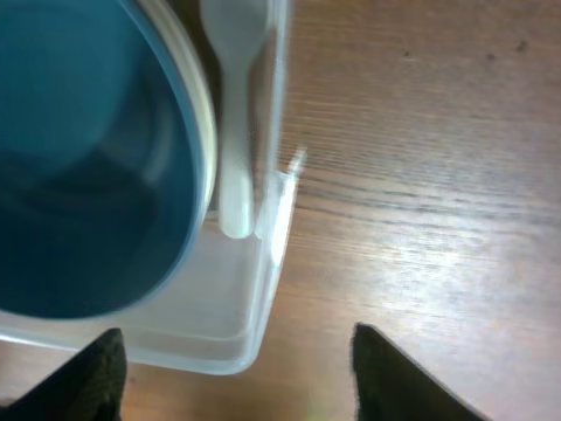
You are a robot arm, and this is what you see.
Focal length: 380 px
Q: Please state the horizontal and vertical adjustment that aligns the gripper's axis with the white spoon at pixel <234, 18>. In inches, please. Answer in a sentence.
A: The in-plane displacement from the gripper axis to the white spoon at pixel <234, 18> amounts to 0.1 inches to the right and 3.1 inches up.
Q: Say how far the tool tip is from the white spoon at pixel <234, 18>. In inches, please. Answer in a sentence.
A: The Euclidean distance from the gripper fingertips to the white spoon at pixel <234, 18> is 5.7 inches.
